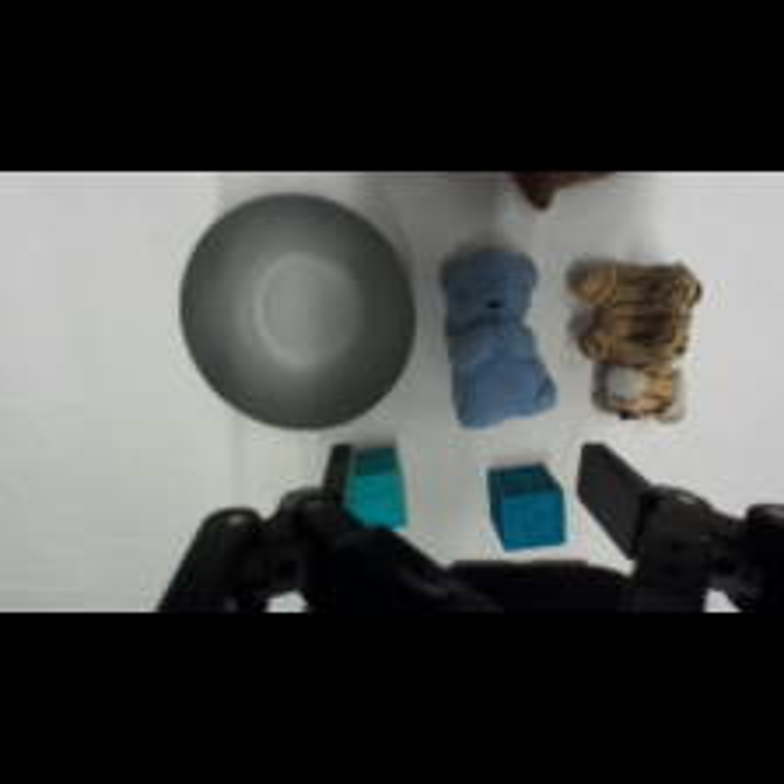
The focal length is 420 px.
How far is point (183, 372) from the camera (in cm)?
38.1
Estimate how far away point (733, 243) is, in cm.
35.6
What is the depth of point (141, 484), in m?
0.412
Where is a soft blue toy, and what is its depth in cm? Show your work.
Location: (495, 337)
Opposite edges: (481, 246), (508, 419)
Apparent size = √((508 - 481)² + (419 - 246)²) = 175 px
Actual size ≈ 13.9 cm
Depth = focal length · actual size / apparent size = 420 · 13.9 / 175 = 33.4 cm
